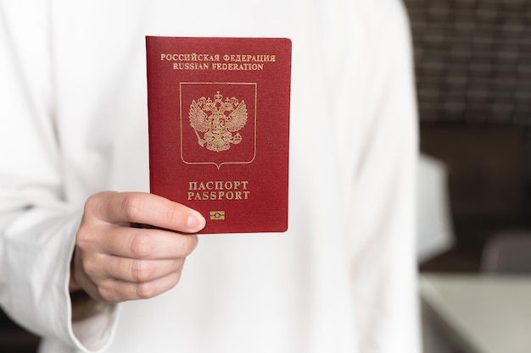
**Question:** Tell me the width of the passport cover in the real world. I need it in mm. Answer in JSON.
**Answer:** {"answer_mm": 90}

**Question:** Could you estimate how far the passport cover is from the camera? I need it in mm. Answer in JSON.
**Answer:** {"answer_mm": 643}

